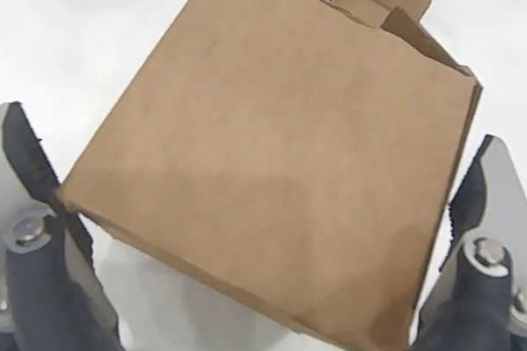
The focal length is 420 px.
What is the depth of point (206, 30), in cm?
10.4
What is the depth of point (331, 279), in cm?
8.7
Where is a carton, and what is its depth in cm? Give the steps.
Pixel: (279, 152)
Edges: (155, 48), (446, 197)
Apparent span = sqrt((446 - 155)^2 + (197 - 48)^2) = 327 px
True span: about 7.9 cm
Distance from the camera = focal length * true span / apparent span = 420 * 7.9 / 327 = 10.1 cm
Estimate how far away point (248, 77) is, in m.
0.10
